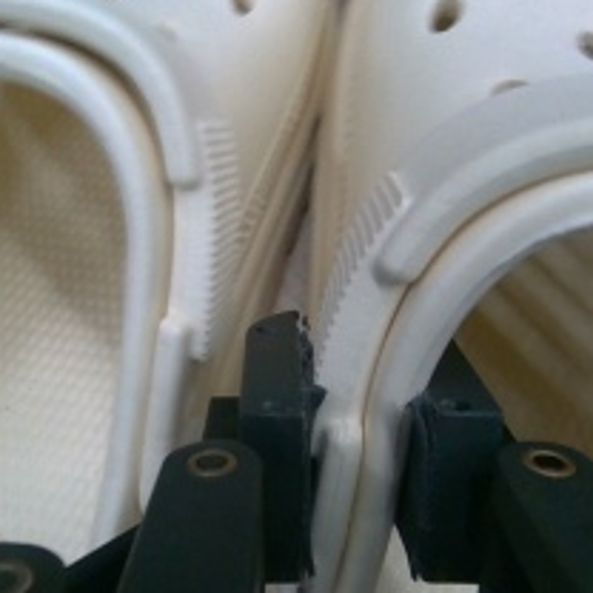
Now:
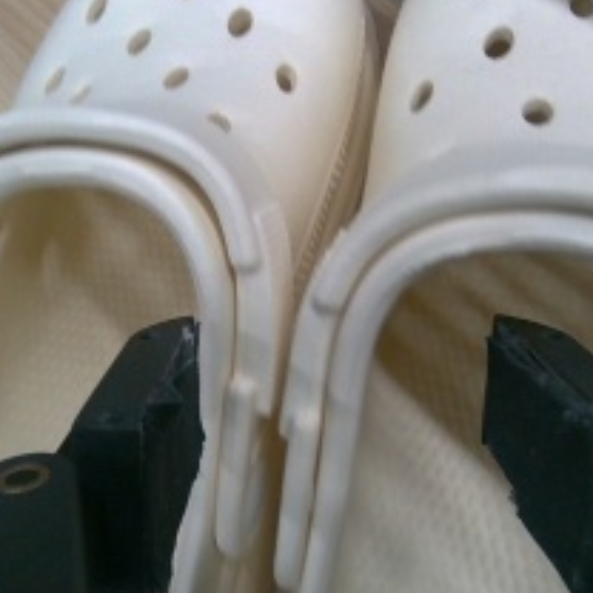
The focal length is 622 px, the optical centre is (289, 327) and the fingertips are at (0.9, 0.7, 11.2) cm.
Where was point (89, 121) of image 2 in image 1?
out of view
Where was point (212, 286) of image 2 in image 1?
[141, 205]
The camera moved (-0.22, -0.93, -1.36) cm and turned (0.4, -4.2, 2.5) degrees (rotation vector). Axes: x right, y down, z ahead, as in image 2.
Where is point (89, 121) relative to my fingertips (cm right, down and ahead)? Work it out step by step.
Same point in image 1: out of view, so can't triangulate
Estimated depth: about 10.0 cm
Right of the camera = (x - centre x) * depth / focal length = (89 - 289) * 10.0 / 622 = -3.2 cm
Down from the camera = (y - centre y) * depth / focal length = (121 - 327) * 10.0 / 622 = -3.3 cm
From the fingertips = (right, down, depth) - fingertips = (-3.2, -3.3, 10.0) - (0.9, 0.7, 11.2) = (-4.1, -4.0, -1.2) cm
Between the fingers? no
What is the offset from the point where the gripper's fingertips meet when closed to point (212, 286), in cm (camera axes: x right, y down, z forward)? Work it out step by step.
Same point in image 1: (141, 205)
Lens distortion: small
Without the rotation = (141, 205) rotated by (-0.4, 4.2, -2.5) degrees = (184, 217)
Disparity in y = 217 - 286 = -69 px
Pixels from centre = 217 - 327 = -110 px
Depth = (focal length * move down - pixels from centre * move ahead) / disparity = (622 * (-0.93) - (-110) * (-1.36)) / (-69) = (-578.46 - 149.6) / (-69) = -728.06 / (-69) = 10.6 cm
Right of the camera = (x - centre x) * depth / focal length = (212 - 289) * 10.6 / 622 = -1.3 cm
Down from the camera = (y - centre y) * depth / focal length = (286 - 327) * 10.6 / 622 = -0.7 cm
From the fingertips = (right, down, depth) - fingertips = (-1.3, -0.7, 10.6) - (0.9, 0.7, 11.2) = (-2.2, -1.4, -0.6) cm
Between the fingers? maybe
